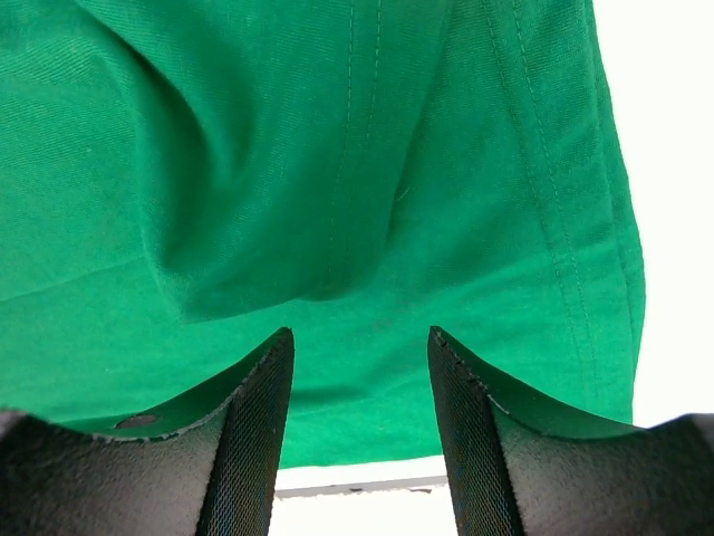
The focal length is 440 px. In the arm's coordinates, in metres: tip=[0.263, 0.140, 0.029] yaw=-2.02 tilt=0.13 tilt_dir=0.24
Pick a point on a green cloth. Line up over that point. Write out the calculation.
Green cloth: at (358, 173)
Where the gripper would land: (367, 282)
Error right in the picture ≈ -0.002 m
Error up in the picture ≈ 0.049 m
Picture right, in the arm's axes = (cos(yaw), sin(yaw)) = (cos(-2.02), sin(-2.02)) = (-0.434, -0.901)
Picture up, in the arm's axes = (-sin(yaw), cos(yaw)) = (0.901, -0.434)
Move = error right · picture right + error up · picture up = -0.002 · (-0.434, -0.901) + 0.049 · (0.901, -0.434) = (0.045, -0.019) m
New position = tip + move = (0.263, 0.140) + (0.045, -0.019) = (0.308, 0.121) m
Length of the move = √(0.045² + (-0.019)²) = 0.049 m
Lined up already (within 0.02 m)? 0.049 ≥ 0.02, so no
